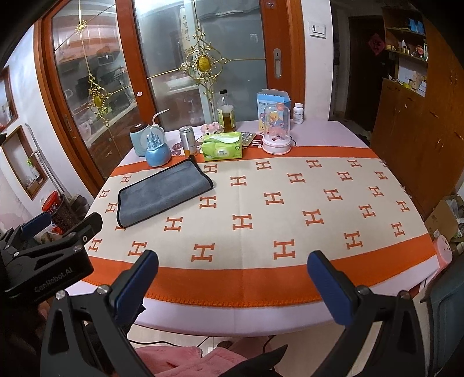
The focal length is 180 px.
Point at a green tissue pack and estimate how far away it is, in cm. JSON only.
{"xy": [218, 146], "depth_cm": 57.2}
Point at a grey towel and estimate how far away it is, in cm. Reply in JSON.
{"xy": [144, 199], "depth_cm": 49.1}
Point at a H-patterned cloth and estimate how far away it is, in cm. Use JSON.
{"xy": [237, 245], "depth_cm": 37.6}
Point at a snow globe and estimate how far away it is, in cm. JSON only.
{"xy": [276, 140], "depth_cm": 58.5}
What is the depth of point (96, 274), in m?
0.33
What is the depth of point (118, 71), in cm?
64.2
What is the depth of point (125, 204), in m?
0.48
